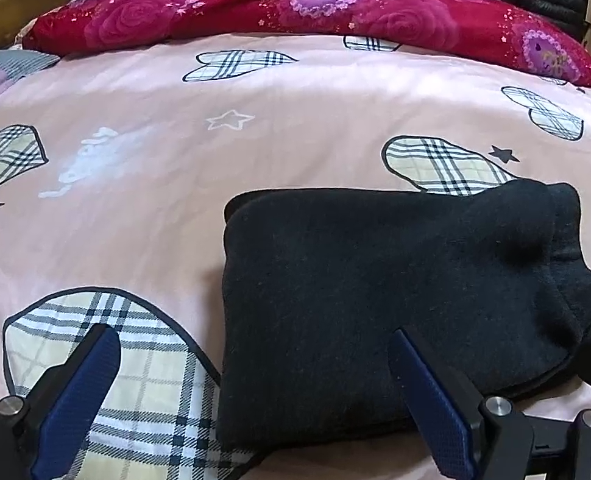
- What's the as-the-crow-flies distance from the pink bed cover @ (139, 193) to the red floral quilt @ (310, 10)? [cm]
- Around 65.3 cm, point to point.
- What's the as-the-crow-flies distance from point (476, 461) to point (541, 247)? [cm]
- Around 17.4 cm, point to point.
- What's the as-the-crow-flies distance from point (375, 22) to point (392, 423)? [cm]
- Around 83.2 cm, point to point.
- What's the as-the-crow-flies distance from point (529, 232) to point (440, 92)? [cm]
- Around 44.6 cm, point to point.
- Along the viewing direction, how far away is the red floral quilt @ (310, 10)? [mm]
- Estimated at 735 mm.
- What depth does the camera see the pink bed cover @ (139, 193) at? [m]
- 0.325 m, roughly.
